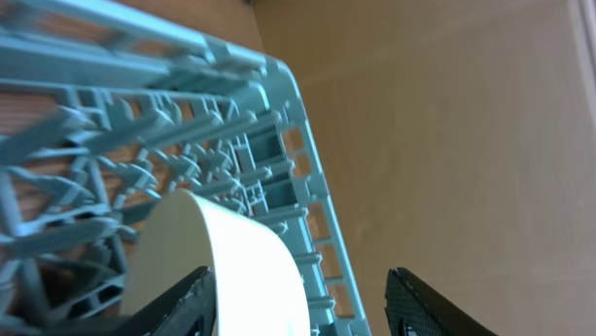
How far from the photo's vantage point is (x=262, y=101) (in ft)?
1.26

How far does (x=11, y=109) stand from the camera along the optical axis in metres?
0.20

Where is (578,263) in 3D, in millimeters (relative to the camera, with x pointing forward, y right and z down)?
(431, 390, 132)

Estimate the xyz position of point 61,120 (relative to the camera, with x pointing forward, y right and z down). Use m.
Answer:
(0.146, -0.110, -0.022)

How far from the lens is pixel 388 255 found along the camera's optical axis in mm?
534

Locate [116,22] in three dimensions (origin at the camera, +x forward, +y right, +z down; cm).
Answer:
(17.5, -10.1, -8.1)

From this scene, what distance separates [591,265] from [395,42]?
1.373 feet

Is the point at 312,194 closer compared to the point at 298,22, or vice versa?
the point at 312,194

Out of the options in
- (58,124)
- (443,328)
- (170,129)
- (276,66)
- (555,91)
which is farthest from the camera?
(555,91)

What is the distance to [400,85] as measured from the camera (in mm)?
494

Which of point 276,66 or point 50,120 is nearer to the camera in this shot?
point 50,120

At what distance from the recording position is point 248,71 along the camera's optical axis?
1.066ft

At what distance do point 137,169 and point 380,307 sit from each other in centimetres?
47.8

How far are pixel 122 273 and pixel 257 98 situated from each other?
237mm

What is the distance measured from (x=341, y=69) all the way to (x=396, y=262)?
33.7 centimetres

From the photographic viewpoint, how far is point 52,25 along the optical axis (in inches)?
6.60

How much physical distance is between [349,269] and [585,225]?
0.33 meters

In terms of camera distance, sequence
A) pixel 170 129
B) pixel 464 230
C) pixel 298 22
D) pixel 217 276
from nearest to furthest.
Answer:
pixel 217 276 → pixel 170 129 → pixel 464 230 → pixel 298 22

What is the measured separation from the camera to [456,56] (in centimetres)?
45.8

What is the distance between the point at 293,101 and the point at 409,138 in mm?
219

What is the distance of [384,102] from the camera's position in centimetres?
50.7

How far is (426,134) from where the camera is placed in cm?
48.7

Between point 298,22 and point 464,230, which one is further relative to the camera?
point 298,22
